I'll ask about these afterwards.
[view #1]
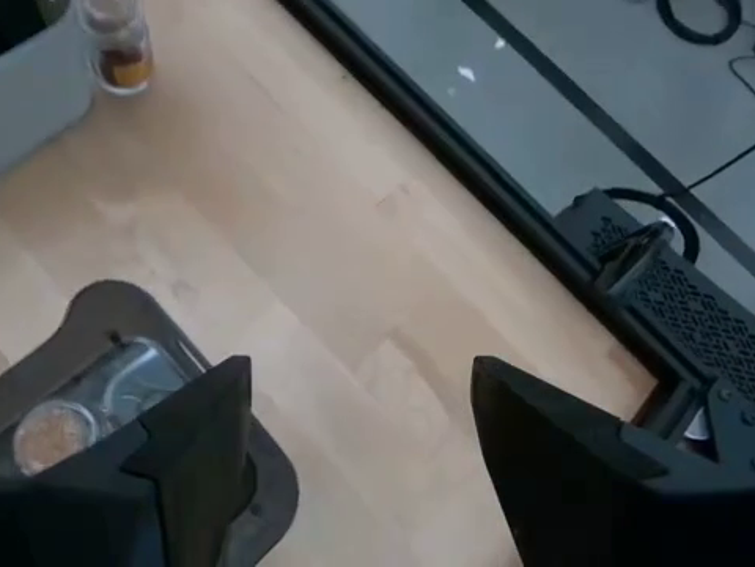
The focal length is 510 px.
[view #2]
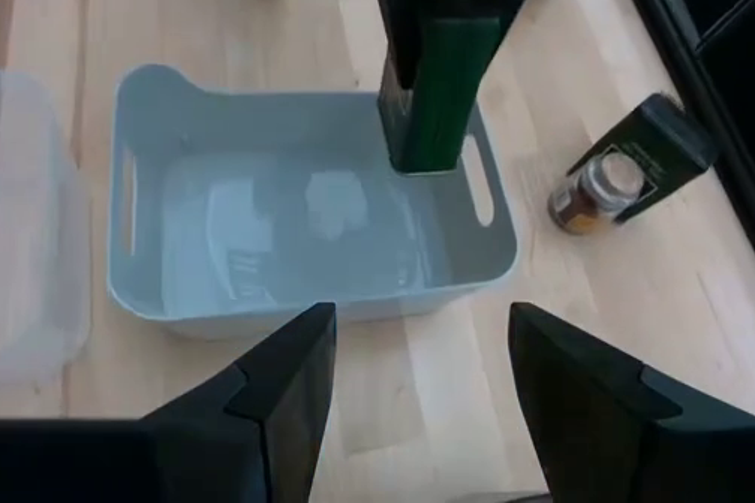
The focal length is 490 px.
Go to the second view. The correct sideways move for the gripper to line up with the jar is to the right.
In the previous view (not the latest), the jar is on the left.
